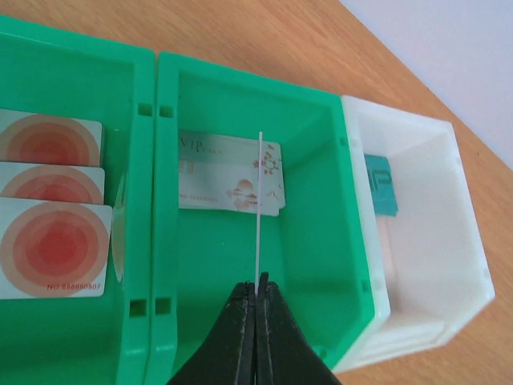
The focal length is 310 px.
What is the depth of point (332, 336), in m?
0.192
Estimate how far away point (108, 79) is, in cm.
16.2
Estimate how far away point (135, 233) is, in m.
0.131
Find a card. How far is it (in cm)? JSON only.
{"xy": [54, 242], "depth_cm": 17.7}
